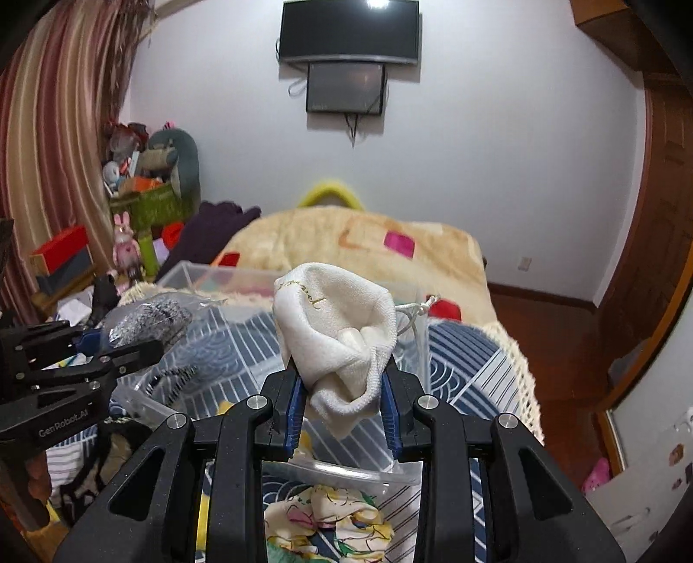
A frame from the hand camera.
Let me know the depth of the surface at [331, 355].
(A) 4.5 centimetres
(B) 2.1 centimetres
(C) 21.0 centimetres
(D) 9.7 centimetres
D
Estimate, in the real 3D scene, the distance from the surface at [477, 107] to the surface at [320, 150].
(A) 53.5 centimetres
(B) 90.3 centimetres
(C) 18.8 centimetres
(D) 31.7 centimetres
B
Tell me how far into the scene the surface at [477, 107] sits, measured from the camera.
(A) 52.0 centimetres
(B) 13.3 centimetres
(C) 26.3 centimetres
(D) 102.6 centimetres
D
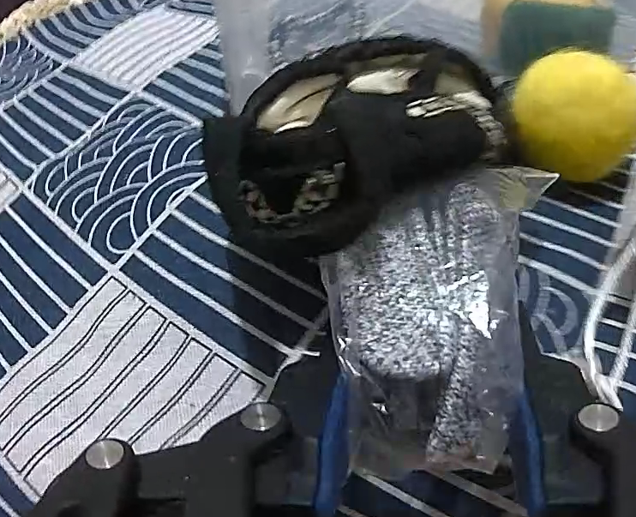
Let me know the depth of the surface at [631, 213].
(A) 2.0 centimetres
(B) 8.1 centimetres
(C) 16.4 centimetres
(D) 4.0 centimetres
C
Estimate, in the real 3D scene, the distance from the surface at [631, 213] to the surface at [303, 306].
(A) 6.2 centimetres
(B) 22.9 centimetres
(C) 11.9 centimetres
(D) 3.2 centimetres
C
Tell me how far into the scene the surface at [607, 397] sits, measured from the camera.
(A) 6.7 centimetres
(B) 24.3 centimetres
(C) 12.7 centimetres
C
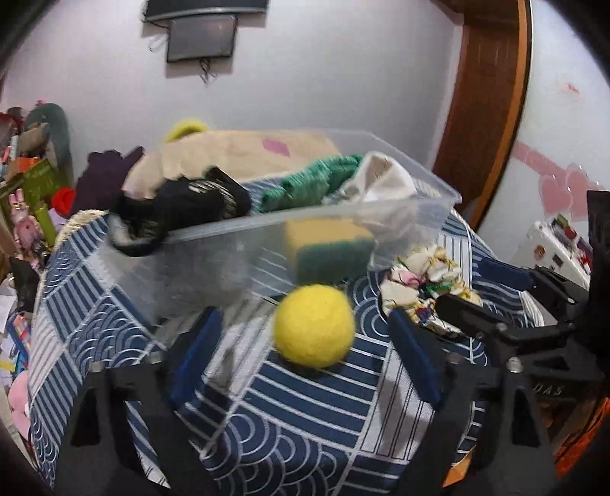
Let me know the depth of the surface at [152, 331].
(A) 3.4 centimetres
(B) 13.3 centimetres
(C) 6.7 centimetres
B
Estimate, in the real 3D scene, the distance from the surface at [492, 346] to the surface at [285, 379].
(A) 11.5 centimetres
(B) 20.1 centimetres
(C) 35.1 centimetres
A
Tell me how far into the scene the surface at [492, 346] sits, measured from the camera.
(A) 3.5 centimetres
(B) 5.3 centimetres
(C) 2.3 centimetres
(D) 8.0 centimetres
D
